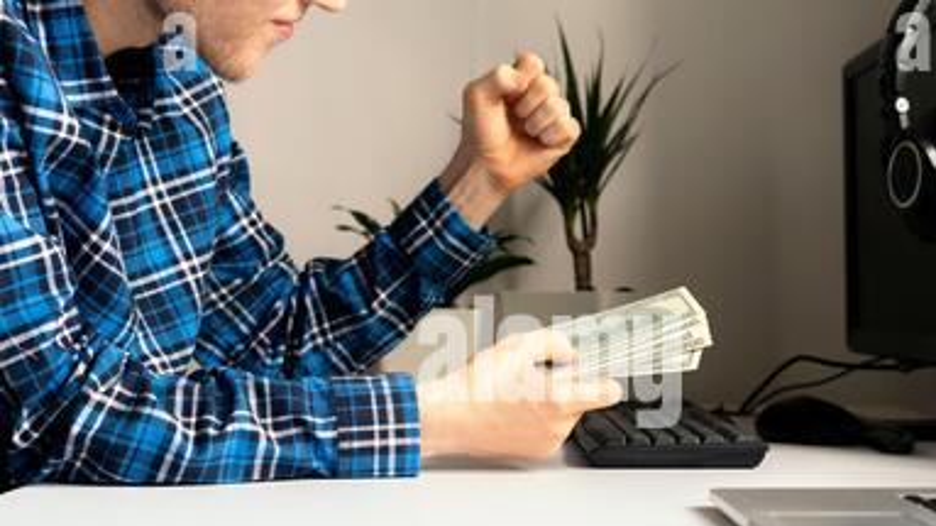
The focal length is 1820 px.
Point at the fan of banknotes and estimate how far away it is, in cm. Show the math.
Pixel: (641, 338)
Opposite edges: (555, 370), (709, 326)
Size in the image = sqrt((709 - 555)^2 + (370 - 326)^2) = 160 px
Real size: about 14.0 cm
Distance = focal length * real size / size in the image = 1820 * 14.0 / 160 = 159.2 cm
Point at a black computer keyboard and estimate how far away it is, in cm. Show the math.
Pixel: (665, 439)
Opposite edges: (573, 434), (766, 446)
Size in the image = sqrt((766 - 573)^2 + (446 - 434)^2) = 193 px
Real size: about 16.6 cm
Distance = focal length * real size / size in the image = 1820 * 16.6 / 193 = 156.5 cm
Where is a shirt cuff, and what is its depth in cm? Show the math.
Pixel: (441, 240)
Opposite edges: (416, 199), (463, 280)
Size in the image = sqrt((463 - 416)^2 + (280 - 199)^2) = 94 px
Real size: about 9.3 cm
Distance = focal length * real size / size in the image = 1820 * 9.3 / 94 = 180.1 cm
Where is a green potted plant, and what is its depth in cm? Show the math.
Pixel: (595, 148)
Opposite edges: (577, 289), (602, 37)
Size in the image = sqrt((602 - 577)^2 + (289 - 37)^2) = 253 px
Real size: about 30.8 cm
Distance = focal length * real size / size in the image = 1820 * 30.8 / 253 = 221.6 cm
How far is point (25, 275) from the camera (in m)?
1.41
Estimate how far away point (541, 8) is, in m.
2.33
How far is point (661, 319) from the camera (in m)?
1.59
